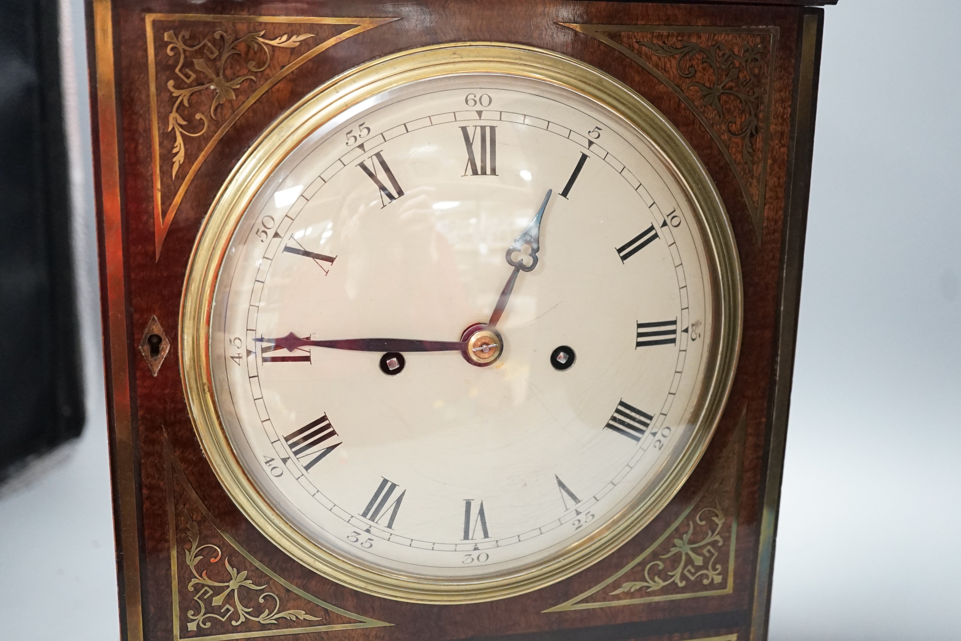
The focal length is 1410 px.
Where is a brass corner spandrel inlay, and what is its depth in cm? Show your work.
Position in the image: (219, 85)
Opposite edges: (152, 154), (285, 15)
Span in pixels = sqrt((285 - 152)^2 + (154 - 15)^2) = 192 px
True span ≈ 7.4 cm
Depth = focal length * true span / span in pixels = 1410 * 7.4 / 192 = 54.3 cm
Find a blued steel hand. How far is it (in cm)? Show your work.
Position in the image: (369, 345)
Opposite edges: (254, 339), (465, 347)
Span in pixels = sqrt((465 - 254)^2 + (347 - 339)^2) = 211 px
True span ≈ 8.5 cm
Depth = focal length * true span / span in pixels = 1410 * 8.5 / 211 = 56.8 cm
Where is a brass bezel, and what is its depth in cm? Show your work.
Position in the image: (353, 96)
Opposite edges: (207, 457), (691, 150)
Span in pixels = sqrt((691 - 207)^2 + (457 - 150)^2) = 573 px
True span ≈ 23.3 cm
Depth = focal length * true span / span in pixels = 1410 * 23.3 / 573 = 57.3 cm
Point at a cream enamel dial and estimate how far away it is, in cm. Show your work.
Position in the image: (461, 332)
Opposite edges: (242, 505), (692, 155)
Span in pixels = sqrt((692 - 242)^2 + (505 - 155)^2) = 570 px
True span ≈ 23.4 cm
Depth = focal length * true span / span in pixels = 1410 * 23.4 / 570 = 57.9 cm
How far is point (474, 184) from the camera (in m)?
0.56
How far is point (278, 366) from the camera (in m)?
0.56
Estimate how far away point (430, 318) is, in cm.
57.0
